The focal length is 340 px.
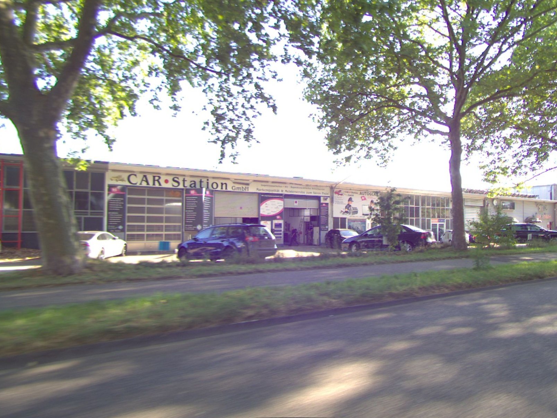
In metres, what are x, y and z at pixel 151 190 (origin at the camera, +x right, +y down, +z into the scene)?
(-8.33, -1.18, 23.08)

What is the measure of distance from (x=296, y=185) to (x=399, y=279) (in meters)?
20.9

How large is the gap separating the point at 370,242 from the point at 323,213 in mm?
15781

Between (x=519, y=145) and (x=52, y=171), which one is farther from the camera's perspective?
(x=519, y=145)

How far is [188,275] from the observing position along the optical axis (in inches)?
330

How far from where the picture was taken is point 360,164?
19975 millimetres

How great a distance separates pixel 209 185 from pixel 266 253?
14.3 meters

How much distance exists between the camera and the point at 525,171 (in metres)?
27.5

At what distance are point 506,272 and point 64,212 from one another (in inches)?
433

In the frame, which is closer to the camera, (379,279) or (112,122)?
(379,279)

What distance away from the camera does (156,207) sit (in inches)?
912

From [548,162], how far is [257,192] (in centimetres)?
2243

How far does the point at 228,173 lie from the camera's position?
81.7 feet

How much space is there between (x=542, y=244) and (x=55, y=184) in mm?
19933

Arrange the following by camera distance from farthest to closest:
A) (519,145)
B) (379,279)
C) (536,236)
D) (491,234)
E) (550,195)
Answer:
(550,195) > (519,145) > (536,236) > (491,234) > (379,279)

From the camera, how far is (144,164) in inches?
870

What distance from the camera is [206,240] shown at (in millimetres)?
13261

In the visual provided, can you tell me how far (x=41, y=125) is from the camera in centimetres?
779

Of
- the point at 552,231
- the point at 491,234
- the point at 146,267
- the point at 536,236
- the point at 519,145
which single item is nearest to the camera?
the point at 146,267

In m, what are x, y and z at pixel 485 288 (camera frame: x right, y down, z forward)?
(4.79, 1.76, 7.68)

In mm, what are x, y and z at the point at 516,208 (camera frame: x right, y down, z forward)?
(31186, -91, 43354)

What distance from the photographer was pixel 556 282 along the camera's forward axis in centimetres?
817

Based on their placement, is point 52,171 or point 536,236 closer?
point 52,171
